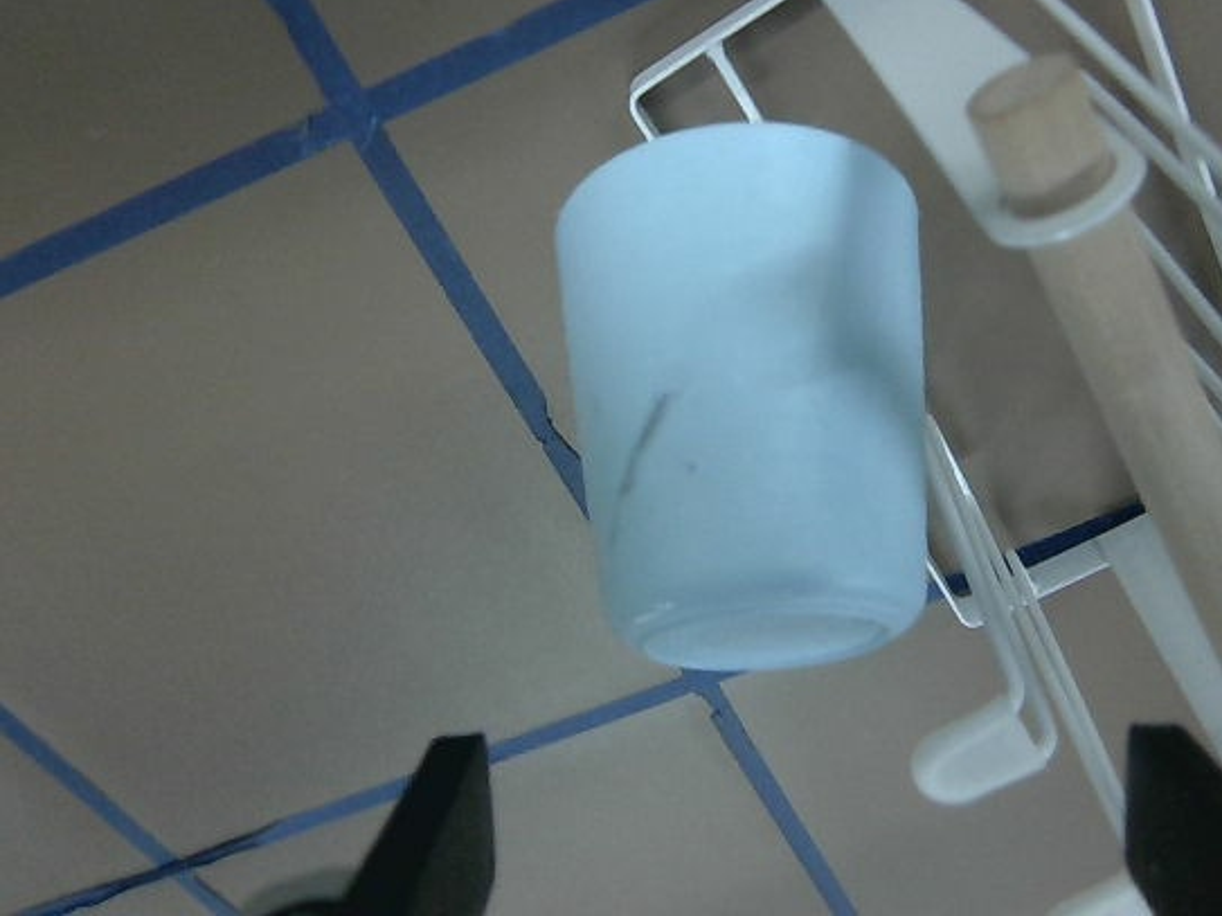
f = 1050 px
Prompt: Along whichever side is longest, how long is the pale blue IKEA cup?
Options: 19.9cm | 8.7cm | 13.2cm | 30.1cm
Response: 8.7cm

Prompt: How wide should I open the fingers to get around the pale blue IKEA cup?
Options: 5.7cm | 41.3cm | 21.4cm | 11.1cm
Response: 5.7cm

